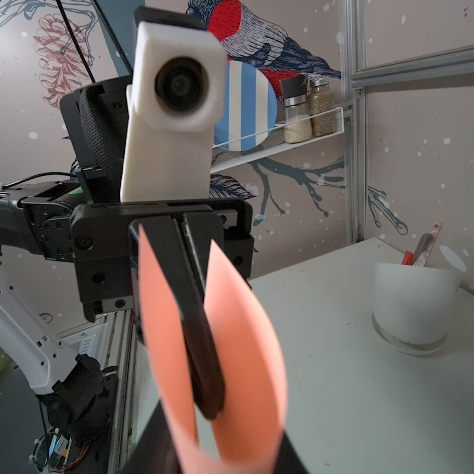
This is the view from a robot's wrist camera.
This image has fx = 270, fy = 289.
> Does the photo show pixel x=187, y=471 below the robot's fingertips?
Yes.
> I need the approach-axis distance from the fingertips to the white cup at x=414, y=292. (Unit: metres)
Around 0.271 m forward.
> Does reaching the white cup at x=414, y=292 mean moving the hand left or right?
Going by the photo, right.
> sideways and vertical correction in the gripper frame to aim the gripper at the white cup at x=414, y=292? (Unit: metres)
It's 0.310 m right and 0.170 m down.
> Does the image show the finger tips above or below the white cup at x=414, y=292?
The finger tips appear below the white cup at x=414, y=292 in the image.
